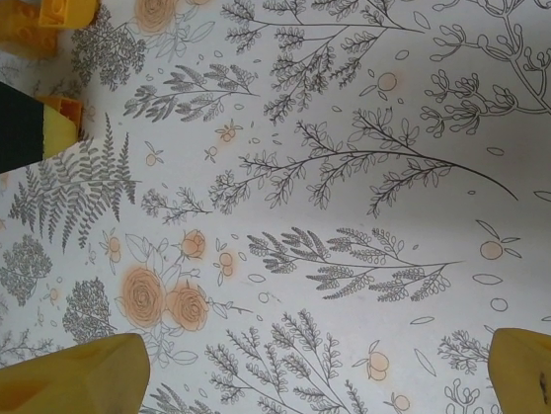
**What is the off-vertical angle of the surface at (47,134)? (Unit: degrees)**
4

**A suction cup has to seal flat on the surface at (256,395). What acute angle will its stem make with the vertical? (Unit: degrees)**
0

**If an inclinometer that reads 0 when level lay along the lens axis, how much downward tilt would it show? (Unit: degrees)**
58

